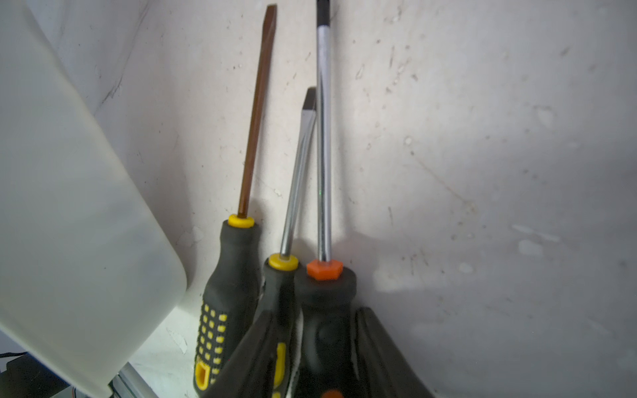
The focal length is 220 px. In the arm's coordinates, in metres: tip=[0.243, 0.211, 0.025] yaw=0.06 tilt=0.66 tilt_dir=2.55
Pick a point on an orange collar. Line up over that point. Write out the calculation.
Orange collar: at (324, 271)
Going straight down, the gripper lands at: (316, 323)
Error right in the image ≈ 0.008 m
Error up in the image ≈ 0.026 m
Image right, in the arm's axes = (cos(yaw), sin(yaw)) = (cos(0.06), sin(0.06)) = (0.998, 0.060)
Image up, in the arm's axes = (-sin(yaw), cos(yaw)) = (-0.060, 0.998)
Move = error right · image right + error up · image up = 0.008 · (0.998, 0.060) + 0.026 · (-0.060, 0.998) = (0.006, 0.026) m
Target = tip + move = (0.243, 0.211) + (0.006, 0.026) = (0.249, 0.237) m
Length of the move = √(0.006² + 0.026²) = 0.027 m
Already lined up (within 0.02 m)? 0.027 ≥ 0.02, so no
